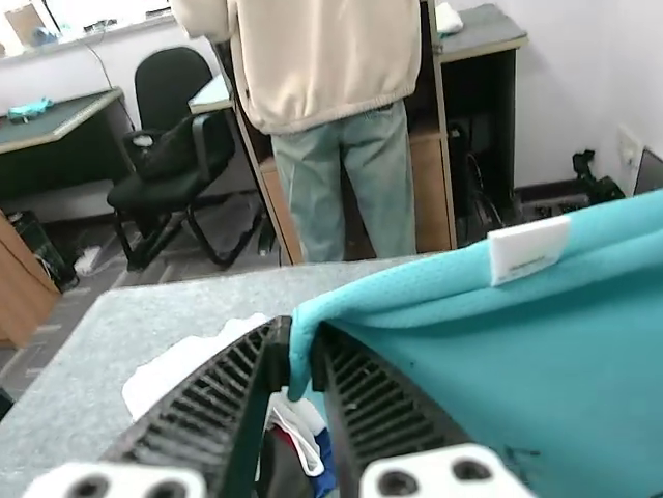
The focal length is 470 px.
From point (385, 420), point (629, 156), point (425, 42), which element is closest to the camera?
point (385, 420)

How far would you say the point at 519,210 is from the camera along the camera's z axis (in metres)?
1.88

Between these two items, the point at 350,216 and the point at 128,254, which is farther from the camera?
the point at 128,254

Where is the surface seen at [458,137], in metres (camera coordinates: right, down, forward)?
(0.522, -0.403, 1.772)

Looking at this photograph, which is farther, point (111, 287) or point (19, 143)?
point (111, 287)

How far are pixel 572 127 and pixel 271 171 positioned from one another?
45.65 inches

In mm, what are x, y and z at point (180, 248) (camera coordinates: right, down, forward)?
(-651, 16, 2212)

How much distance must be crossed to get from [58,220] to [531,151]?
7.427ft

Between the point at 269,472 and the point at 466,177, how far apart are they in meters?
1.66

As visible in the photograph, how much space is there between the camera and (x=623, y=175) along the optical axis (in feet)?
5.22

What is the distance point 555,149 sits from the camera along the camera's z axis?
1.81m

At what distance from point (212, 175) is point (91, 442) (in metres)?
1.53

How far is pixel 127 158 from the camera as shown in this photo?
6.772ft

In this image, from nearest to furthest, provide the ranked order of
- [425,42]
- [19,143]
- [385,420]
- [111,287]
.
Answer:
[385,420]
[425,42]
[19,143]
[111,287]

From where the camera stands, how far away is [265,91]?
1069mm

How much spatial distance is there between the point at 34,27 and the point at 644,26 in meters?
2.22

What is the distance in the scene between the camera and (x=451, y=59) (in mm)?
1400

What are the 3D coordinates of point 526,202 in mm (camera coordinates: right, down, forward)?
(844, -171, 1924)

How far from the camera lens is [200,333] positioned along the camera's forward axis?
0.61m

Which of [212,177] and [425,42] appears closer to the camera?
[425,42]

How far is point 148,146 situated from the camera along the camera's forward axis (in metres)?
2.03

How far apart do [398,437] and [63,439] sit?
1.840 ft

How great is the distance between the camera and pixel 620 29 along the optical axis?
144.2 centimetres
